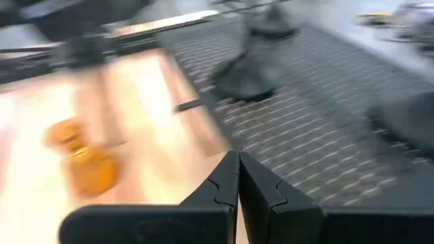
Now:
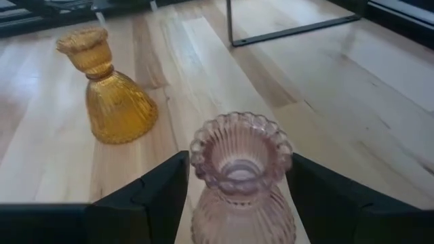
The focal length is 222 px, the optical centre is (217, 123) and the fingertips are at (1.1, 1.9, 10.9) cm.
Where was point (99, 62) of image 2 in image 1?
[75, 137]
